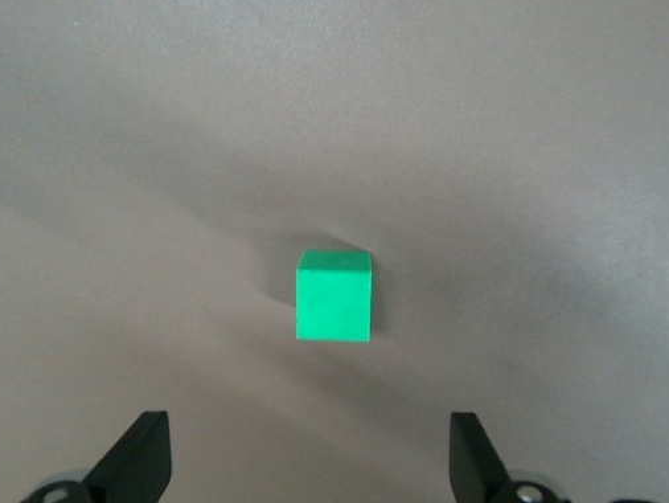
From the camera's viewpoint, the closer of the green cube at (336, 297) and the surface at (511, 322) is the green cube at (336, 297).
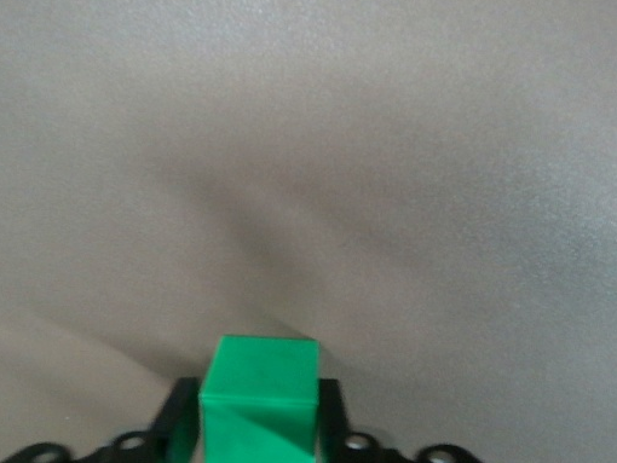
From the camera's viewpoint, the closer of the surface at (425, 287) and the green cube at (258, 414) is the green cube at (258, 414).
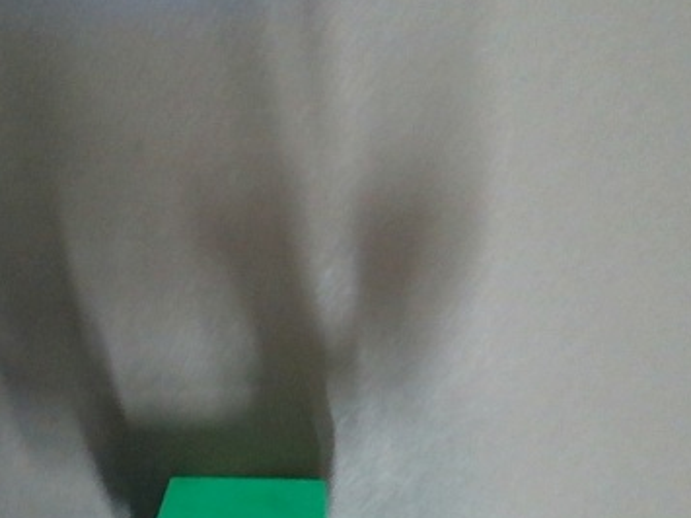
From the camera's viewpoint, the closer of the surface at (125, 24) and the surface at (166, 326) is the surface at (125, 24).
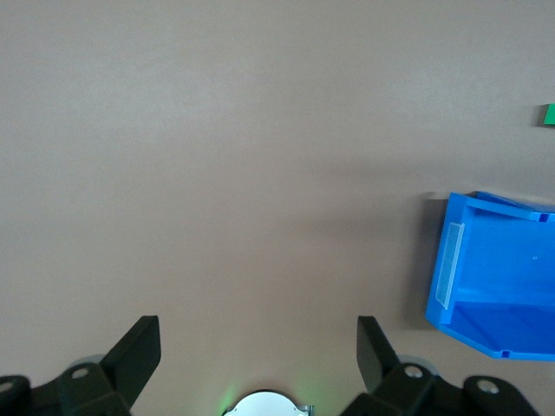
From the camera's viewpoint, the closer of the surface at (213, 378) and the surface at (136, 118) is the surface at (136, 118).
